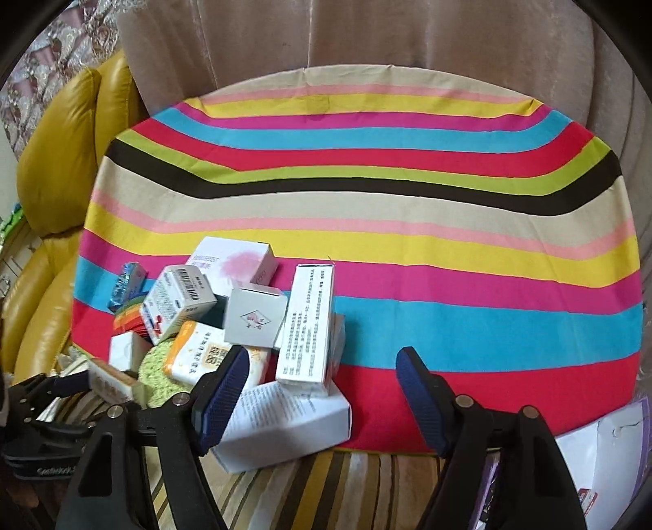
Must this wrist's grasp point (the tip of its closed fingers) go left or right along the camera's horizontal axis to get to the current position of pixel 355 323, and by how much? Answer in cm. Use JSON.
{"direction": "right", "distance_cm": 2.7}

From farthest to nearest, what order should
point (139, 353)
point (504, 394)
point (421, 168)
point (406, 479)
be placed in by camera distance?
point (421, 168)
point (139, 353)
point (504, 394)
point (406, 479)

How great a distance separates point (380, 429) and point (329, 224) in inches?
8.75

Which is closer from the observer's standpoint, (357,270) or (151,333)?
(151,333)

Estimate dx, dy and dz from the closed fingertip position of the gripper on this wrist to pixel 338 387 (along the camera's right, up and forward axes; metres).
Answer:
(0.011, -0.044, 0.049)

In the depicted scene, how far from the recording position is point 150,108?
36.1 cm

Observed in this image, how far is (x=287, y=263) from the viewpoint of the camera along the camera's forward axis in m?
0.261

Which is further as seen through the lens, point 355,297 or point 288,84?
point 288,84

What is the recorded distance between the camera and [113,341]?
0.563 ft

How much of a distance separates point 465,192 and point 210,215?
37.9 centimetres

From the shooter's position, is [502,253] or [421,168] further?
[421,168]

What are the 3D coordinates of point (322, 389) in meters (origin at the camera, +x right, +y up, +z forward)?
(0.000, -0.053, 0.115)

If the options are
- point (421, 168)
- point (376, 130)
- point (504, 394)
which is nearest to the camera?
point (504, 394)

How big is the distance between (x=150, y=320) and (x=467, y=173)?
0.470 m

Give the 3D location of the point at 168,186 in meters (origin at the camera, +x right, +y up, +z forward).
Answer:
(-0.264, 0.161, 0.350)

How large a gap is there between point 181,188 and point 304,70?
0.358 metres

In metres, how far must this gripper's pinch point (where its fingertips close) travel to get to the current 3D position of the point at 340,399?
0.031

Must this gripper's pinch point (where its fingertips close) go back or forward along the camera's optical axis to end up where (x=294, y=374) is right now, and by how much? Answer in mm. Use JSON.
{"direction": "back", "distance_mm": 19}

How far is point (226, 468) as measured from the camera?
0.106 meters

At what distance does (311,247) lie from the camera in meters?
0.271

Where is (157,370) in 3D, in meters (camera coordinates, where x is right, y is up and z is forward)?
(-0.134, -0.073, 0.164)

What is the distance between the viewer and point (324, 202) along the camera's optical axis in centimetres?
32.1

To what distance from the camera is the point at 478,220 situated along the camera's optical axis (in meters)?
0.271

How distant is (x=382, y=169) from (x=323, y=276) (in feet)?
0.964

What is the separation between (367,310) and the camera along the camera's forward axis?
21.6cm

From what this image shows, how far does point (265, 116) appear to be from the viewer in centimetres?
45.6

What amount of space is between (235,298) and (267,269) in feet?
0.261
